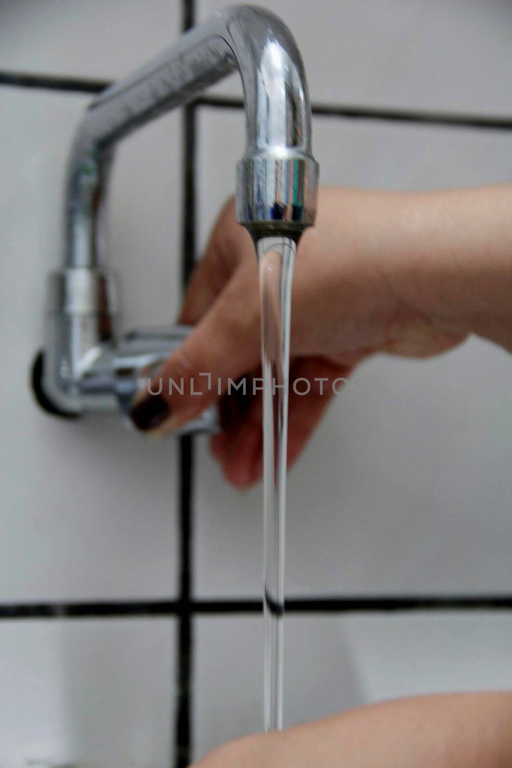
In terms of depth, which comes first from the camera: the falling water at pixel (275, 448) or pixel (138, 618)?
The falling water at pixel (275, 448) is closest.
Estimate how far from the lens pixel (215, 638) is.
Its depth is about 47.9 centimeters.
Pixel (215, 638) is how far from the falling water at pixel (275, 448)?
~16.7 centimeters
Work out how far pixel (80, 19) is from pixel (187, 644).
That's roughly 28.4 centimeters.
How far away does pixel (187, 644) sit from the point where this was shot?
About 47.5 centimeters from the camera.
